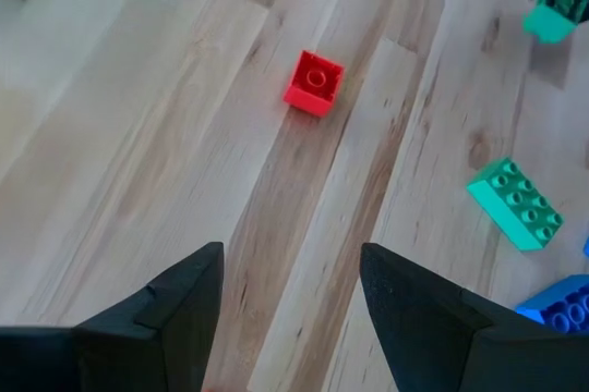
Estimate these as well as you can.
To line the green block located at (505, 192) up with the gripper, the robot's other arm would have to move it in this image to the left.
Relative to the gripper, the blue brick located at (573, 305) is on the right.
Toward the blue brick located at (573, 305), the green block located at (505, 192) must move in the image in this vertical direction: down.
